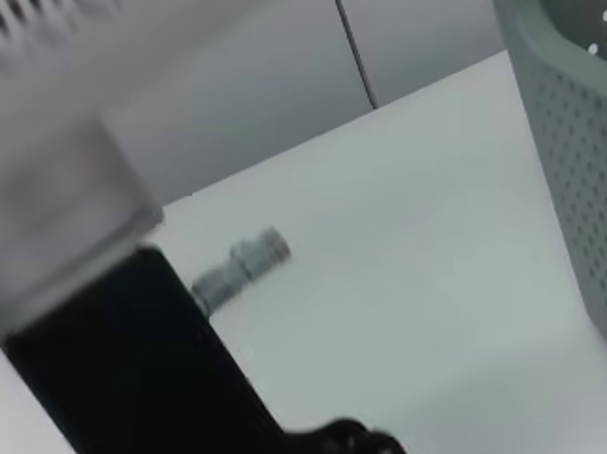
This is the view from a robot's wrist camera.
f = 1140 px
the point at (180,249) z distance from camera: 70.9 cm
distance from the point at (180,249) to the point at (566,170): 34.1 cm
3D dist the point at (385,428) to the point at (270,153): 39.2 cm
